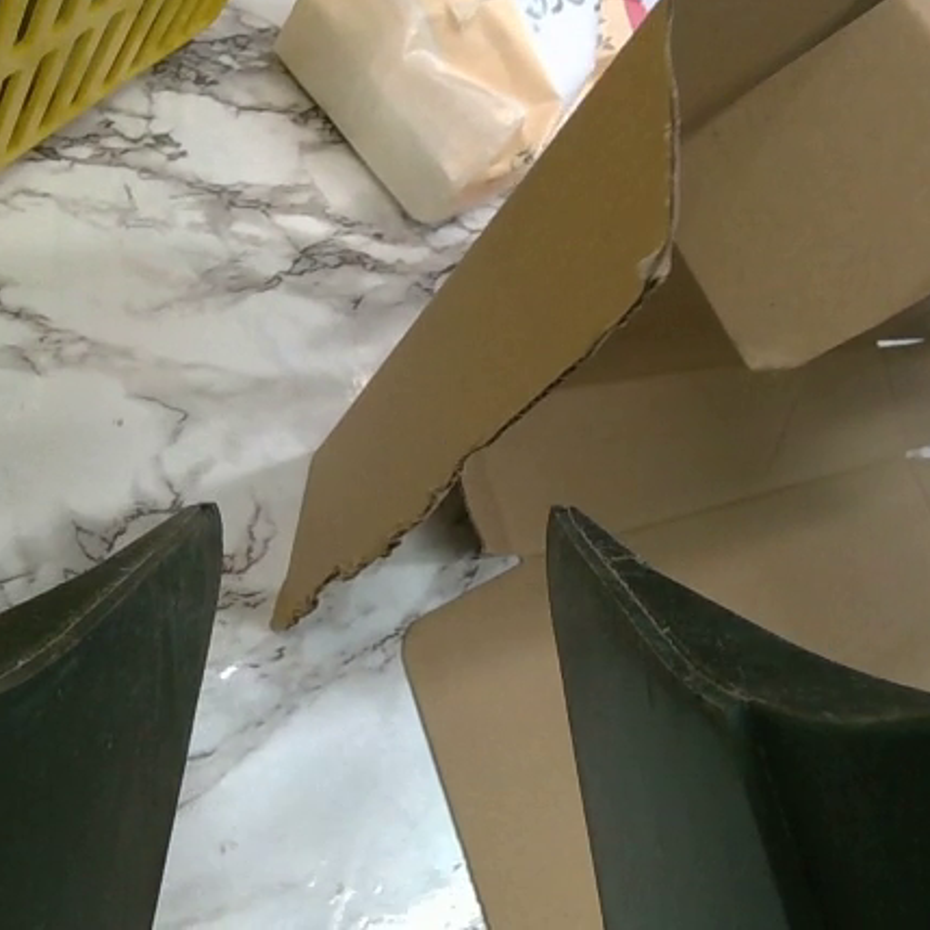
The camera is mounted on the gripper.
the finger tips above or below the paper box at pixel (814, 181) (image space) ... below
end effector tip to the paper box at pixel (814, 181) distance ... 11 cm
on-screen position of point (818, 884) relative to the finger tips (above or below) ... below
